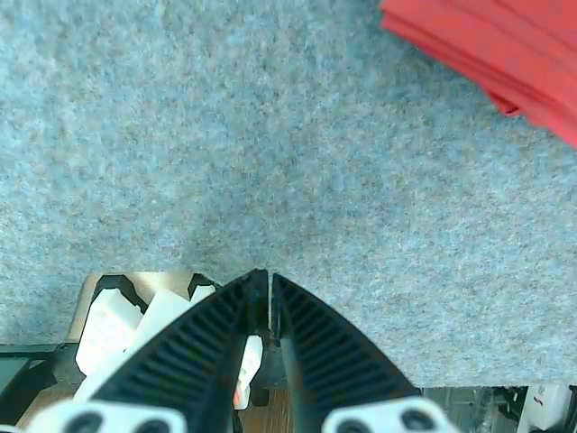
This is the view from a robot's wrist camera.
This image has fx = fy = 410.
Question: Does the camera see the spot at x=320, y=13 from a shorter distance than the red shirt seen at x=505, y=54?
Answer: no

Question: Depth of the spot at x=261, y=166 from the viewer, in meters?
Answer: That's 0.20 m.

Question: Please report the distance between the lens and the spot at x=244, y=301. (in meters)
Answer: The spot at x=244, y=301 sits about 0.12 m away.

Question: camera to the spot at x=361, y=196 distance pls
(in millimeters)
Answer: That's 201 mm.

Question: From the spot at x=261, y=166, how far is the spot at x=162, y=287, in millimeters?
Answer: Somewhere around 98 mm.

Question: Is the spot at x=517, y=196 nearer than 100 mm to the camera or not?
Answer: no

